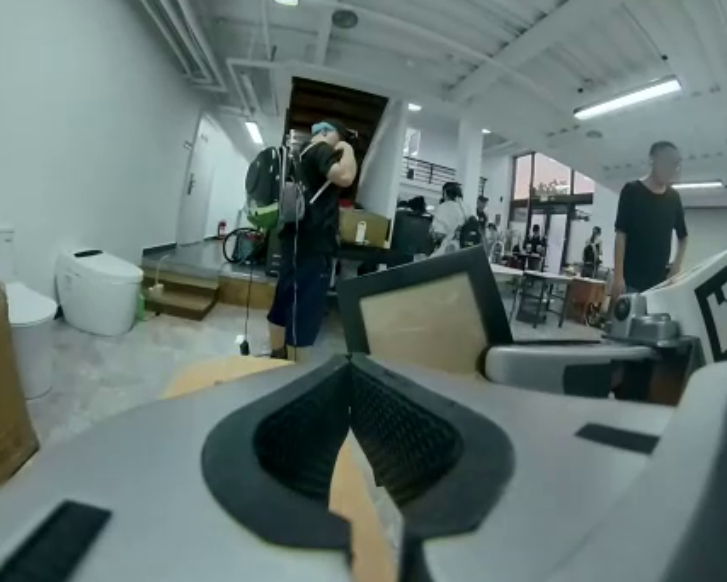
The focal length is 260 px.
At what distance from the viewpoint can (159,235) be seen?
2.46m

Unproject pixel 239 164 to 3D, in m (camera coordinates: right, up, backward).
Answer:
(-2.784, 2.740, -4.845)

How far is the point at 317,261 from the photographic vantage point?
1.28 m

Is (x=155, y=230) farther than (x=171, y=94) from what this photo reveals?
Yes

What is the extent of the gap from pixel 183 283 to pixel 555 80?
427.3 cm

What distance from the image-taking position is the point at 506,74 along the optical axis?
5.670 feet

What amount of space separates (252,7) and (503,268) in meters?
3.86

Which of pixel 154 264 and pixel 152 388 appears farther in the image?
pixel 154 264

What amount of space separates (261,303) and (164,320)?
0.94 meters

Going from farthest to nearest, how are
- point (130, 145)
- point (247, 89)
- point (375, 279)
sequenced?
point (247, 89), point (130, 145), point (375, 279)

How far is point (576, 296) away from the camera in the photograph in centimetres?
379.6

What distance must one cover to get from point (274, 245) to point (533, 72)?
3315 mm

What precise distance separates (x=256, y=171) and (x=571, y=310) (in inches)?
198.39

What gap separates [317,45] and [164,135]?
189.1 cm

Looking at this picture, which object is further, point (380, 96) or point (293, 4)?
point (380, 96)

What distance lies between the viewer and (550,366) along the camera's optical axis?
130mm

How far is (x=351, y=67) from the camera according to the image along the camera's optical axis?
2048mm

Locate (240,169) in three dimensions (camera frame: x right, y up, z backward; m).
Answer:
(-2.774, 2.656, -4.941)

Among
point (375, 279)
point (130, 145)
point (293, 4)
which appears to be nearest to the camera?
point (375, 279)

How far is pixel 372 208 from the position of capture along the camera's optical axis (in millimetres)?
3297

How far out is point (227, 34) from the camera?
1564mm

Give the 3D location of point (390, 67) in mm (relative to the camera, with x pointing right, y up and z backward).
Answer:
(345, 2389, -2116)

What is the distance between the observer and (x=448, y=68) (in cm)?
202.3
